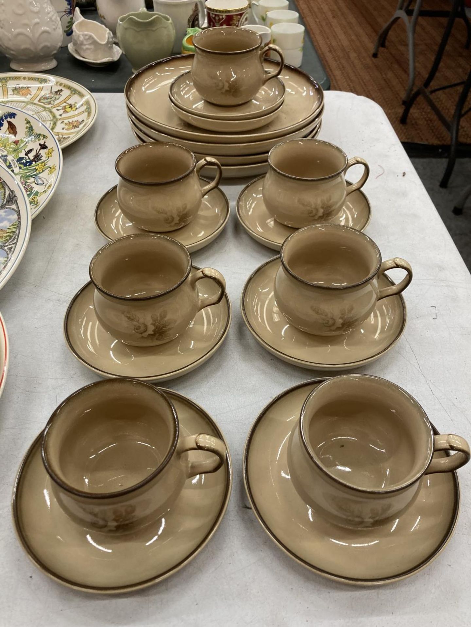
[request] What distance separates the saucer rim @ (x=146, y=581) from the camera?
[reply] 488mm
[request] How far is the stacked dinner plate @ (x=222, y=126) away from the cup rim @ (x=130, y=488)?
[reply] 492mm
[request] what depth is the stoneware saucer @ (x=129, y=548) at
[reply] 510mm
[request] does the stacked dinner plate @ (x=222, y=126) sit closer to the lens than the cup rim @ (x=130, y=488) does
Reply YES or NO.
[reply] NO
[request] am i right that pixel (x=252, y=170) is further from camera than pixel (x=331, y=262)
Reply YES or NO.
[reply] YES
